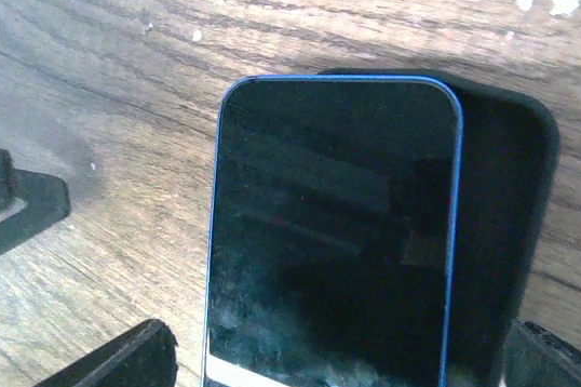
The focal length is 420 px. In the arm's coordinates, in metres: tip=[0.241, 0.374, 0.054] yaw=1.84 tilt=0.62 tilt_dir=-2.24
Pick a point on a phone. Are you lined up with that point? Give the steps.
Phone: at (338, 165)
Where the gripper would land, going straight down: (370, 325)
Error right in the picture ≈ -0.009 m
Error up in the picture ≈ 0.044 m
Picture right, in the arm's axes = (cos(yaw), sin(yaw)) = (cos(1.84), sin(1.84)) = (-0.266, 0.964)
Picture up, in the arm's axes = (-sin(yaw), cos(yaw)) = (-0.964, -0.266)
Move = error right · picture right + error up · picture up = -0.009 · (-0.266, 0.964) + 0.044 · (-0.964, -0.266) = (-0.040, -0.020) m
Goal = tip + move = (0.241, 0.374) + (-0.040, -0.020) = (0.201, 0.354) m
Distance to move = √((-0.040)² + (-0.020)²) = 0.045 m
Lined up (within 0.02 m)? 0.045 ≥ 0.02, so no
